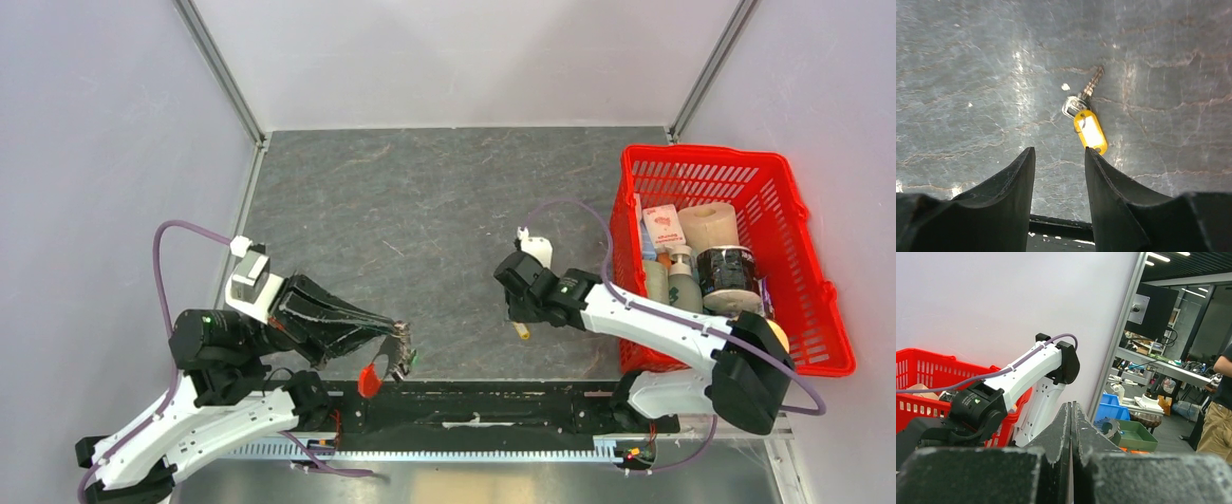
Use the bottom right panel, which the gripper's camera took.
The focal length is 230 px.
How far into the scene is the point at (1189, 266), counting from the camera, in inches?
The camera is 181.8 inches from the point at (1189, 266).
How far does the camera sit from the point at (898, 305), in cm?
That's 76.1 centimetres.
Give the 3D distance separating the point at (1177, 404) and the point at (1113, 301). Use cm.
Around 364.4 centimetres.
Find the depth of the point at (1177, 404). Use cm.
389.0 centimetres, roughly.
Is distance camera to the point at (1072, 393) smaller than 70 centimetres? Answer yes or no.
No.
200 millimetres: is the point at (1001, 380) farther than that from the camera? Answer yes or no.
Yes.
